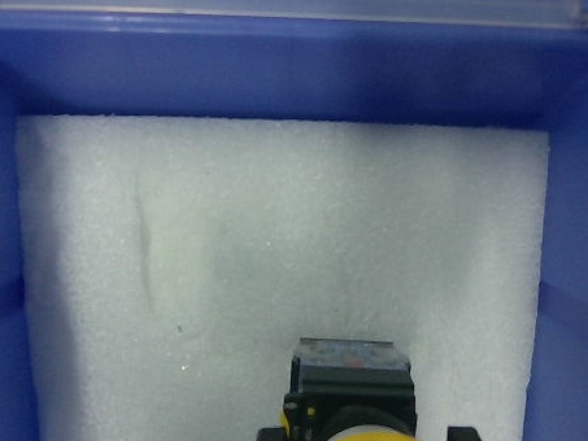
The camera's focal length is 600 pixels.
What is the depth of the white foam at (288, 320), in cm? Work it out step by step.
Real size: about 16.9 cm
Edge pixels: (31, 336), (535, 305)
Apparent size = sqrt((535 - 31)^2 + (336 - 305)^2) = 505 px
Distance = focal length * real size / apparent size = 600 * 16.9 / 505 = 20.1 cm
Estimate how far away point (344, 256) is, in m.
0.200
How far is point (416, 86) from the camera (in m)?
0.179
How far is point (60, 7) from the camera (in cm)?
15.0
